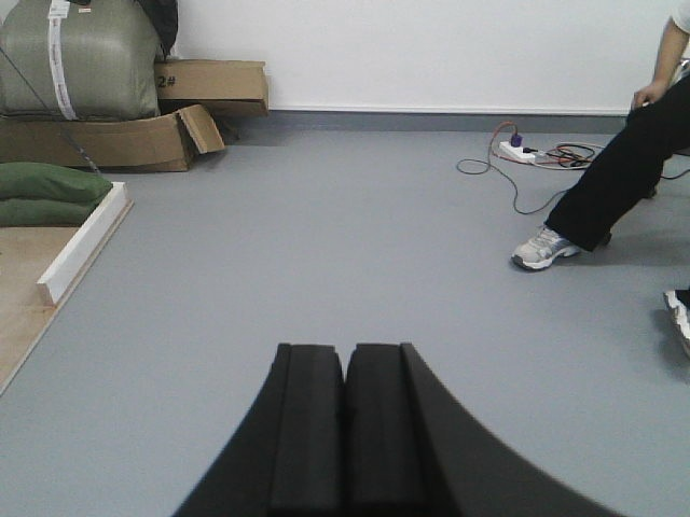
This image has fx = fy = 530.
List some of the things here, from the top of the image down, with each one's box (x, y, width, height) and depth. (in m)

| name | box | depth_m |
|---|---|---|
| large green bag | [0, 0, 161, 121] | 2.143 |
| cardboard box | [0, 60, 267, 111] | 2.307 |
| white power strip | [499, 141, 37, 23] | 2.598 |
| green cushion | [0, 163, 112, 39] | 1.869 |
| green cushion | [0, 198, 99, 29] | 1.894 |
| white sneaker | [511, 226, 70, 44] | 1.779 |

